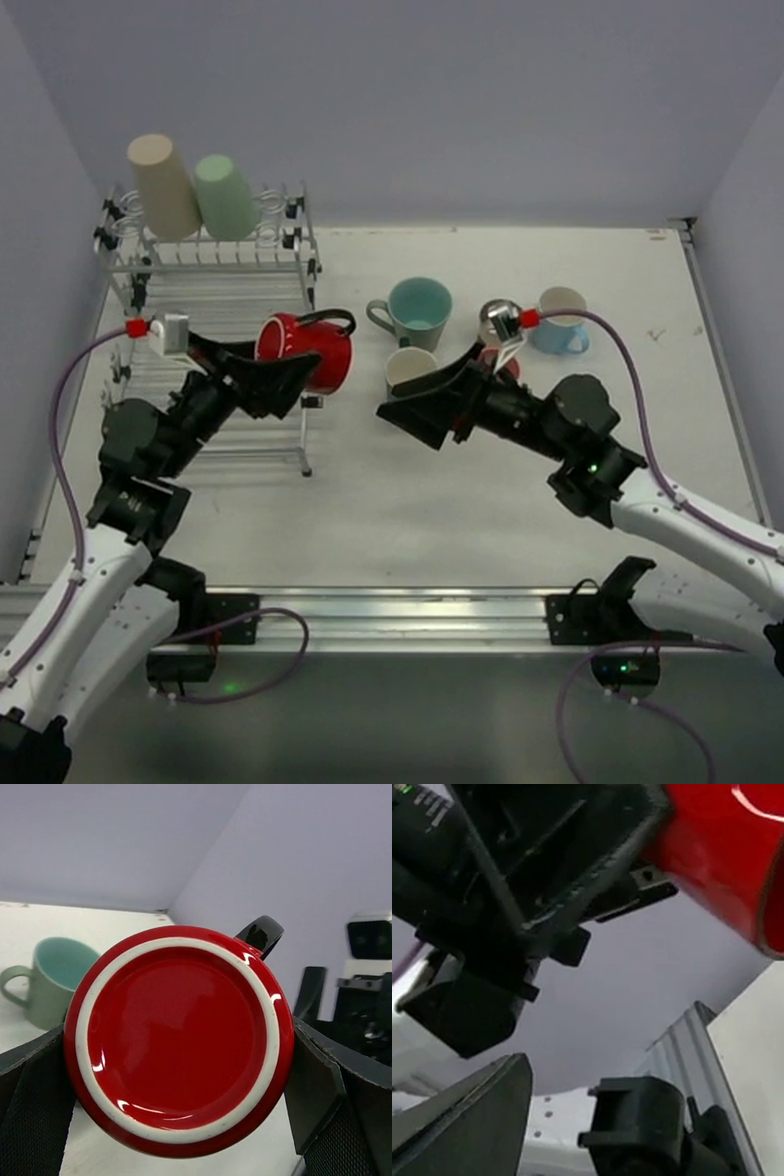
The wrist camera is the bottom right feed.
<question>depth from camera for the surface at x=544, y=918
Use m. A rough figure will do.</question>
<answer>0.24m</answer>
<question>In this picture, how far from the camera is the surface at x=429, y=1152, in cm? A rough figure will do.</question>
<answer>10cm</answer>
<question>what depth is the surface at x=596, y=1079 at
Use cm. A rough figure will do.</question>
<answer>84cm</answer>
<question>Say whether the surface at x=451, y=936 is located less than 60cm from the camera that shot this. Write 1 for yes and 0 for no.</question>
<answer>1</answer>
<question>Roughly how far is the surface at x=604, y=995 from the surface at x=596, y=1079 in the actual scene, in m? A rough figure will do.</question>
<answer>0.13m</answer>
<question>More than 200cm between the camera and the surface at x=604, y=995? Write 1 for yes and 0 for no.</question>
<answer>0</answer>
